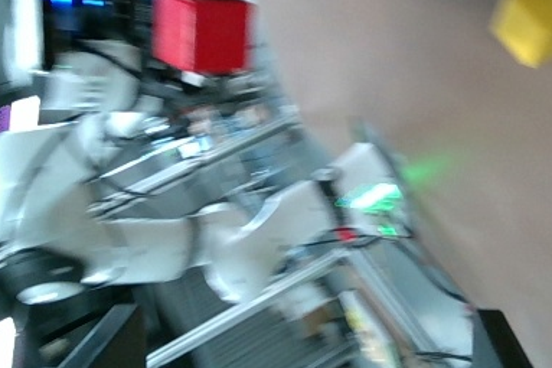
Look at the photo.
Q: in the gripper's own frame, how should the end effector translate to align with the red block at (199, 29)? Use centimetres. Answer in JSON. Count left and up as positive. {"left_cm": 9.7, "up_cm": 9.5}
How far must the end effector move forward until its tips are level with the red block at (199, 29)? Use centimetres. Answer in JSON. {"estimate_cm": 25.0}
